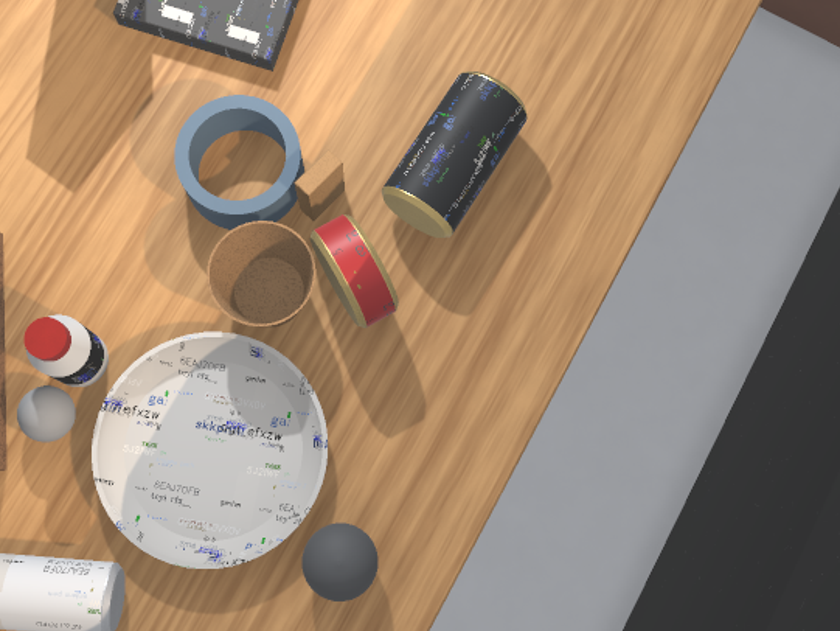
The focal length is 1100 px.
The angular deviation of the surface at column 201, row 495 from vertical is 90°.
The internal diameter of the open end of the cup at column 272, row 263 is 3.1 in.
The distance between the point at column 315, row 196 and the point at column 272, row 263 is 3.0 in.
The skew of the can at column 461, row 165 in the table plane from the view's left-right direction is 58°.
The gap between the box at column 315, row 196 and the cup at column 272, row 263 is 1.1 in.
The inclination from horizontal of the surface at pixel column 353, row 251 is 6°.
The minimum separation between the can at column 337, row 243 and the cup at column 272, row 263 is 0.2 in.
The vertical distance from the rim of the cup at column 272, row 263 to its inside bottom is 2.4 in.
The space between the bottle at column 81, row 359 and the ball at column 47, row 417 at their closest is 0.2 in.
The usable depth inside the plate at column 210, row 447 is 0.7 in.
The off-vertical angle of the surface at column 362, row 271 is 73°.
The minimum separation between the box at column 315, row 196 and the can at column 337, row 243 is 0.7 in.
